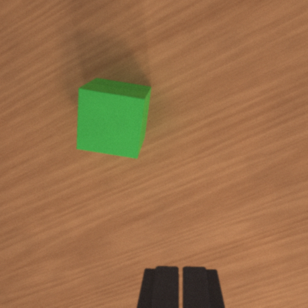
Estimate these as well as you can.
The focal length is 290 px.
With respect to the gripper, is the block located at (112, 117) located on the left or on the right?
Left

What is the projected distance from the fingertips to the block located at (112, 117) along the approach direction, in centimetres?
8 cm

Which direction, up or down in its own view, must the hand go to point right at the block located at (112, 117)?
Up

